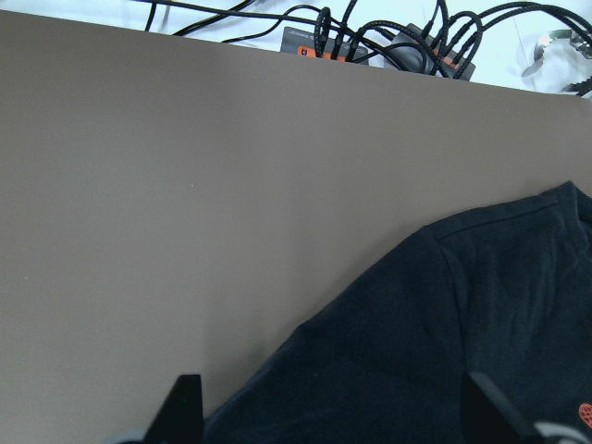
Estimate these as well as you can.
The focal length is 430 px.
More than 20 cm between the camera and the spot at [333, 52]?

Yes

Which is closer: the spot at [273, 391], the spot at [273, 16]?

The spot at [273, 391]

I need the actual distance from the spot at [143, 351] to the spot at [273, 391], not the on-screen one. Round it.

8 cm

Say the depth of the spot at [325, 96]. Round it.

36 cm

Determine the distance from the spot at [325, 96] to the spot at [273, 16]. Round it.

13 cm

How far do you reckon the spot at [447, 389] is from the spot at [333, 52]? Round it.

31 cm

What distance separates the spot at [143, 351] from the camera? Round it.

25 cm

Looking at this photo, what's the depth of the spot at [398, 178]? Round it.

35 cm

